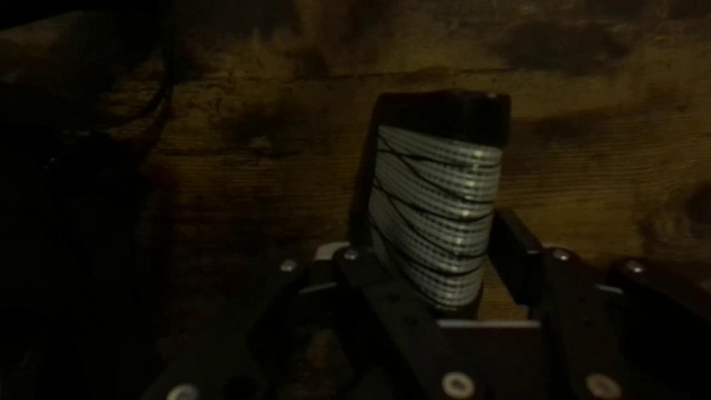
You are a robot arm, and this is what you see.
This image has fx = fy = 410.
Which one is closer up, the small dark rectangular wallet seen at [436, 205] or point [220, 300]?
The small dark rectangular wallet seen at [436, 205].
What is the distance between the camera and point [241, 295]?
4.0 inches.
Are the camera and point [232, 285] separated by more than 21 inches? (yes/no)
No.
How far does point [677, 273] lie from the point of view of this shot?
10.1 inches.
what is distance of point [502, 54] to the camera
9.0 inches.
